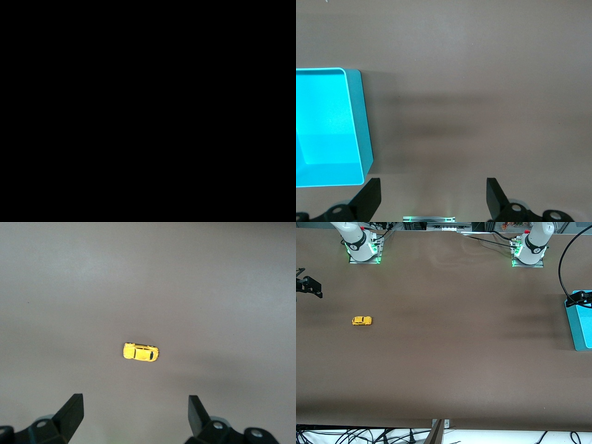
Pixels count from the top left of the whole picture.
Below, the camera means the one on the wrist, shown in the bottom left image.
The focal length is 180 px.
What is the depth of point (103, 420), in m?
0.610
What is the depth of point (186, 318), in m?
0.537
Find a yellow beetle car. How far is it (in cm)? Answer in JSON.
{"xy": [141, 353], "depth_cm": 52.7}
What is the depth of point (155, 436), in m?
0.613
